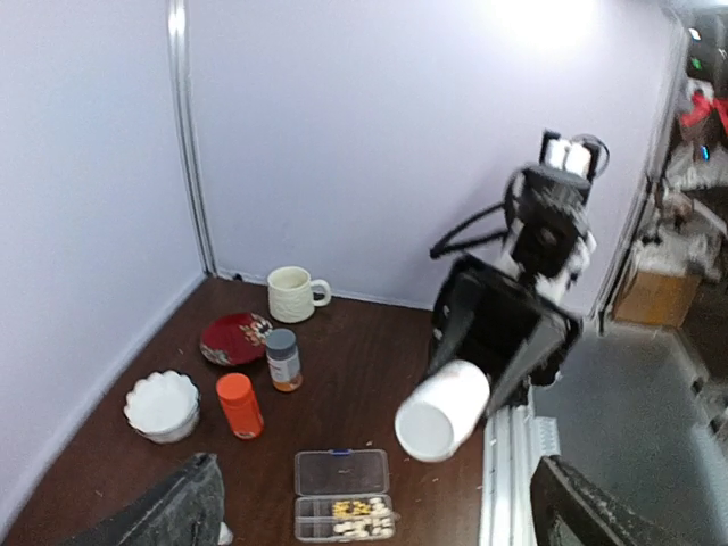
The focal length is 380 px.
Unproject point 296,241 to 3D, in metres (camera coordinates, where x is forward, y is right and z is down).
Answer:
(0.913, -0.189, -0.105)

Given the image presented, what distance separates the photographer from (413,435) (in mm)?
159

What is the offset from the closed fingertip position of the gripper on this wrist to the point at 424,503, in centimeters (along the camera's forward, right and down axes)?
(39.0, 7.1, 25.8)

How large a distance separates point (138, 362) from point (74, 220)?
313 mm

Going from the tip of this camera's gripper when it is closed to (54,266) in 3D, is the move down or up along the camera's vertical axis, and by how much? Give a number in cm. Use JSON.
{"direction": "up", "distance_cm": 8.4}

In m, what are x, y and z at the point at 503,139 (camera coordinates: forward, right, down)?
(0.678, 0.249, -0.282)

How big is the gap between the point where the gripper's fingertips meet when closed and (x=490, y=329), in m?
0.178

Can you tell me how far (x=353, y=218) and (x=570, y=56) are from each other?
571mm

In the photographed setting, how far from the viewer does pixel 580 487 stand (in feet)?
0.233

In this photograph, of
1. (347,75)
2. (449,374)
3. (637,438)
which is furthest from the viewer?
(347,75)

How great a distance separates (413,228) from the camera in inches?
32.44

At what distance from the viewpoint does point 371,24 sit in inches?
24.00

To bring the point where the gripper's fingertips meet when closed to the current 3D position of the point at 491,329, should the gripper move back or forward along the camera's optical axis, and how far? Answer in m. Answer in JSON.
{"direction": "forward", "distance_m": 0.157}

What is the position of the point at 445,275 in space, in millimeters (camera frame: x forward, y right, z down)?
(872, 163, -21)

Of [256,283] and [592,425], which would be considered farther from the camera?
[256,283]

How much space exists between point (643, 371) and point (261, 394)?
0.788 meters

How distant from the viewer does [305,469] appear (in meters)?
0.513

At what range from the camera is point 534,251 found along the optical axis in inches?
8.07

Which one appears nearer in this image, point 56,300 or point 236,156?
point 56,300

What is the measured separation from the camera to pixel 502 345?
9.86 inches

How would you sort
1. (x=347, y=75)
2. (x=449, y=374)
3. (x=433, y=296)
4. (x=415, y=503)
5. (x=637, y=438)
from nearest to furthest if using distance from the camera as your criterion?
(x=449, y=374)
(x=415, y=503)
(x=637, y=438)
(x=347, y=75)
(x=433, y=296)

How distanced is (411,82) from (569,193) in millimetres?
582

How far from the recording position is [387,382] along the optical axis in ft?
2.218

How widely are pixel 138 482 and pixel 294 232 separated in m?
0.639

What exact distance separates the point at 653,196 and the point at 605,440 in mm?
490

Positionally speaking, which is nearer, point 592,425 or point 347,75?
point 592,425

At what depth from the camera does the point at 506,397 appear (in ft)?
0.651
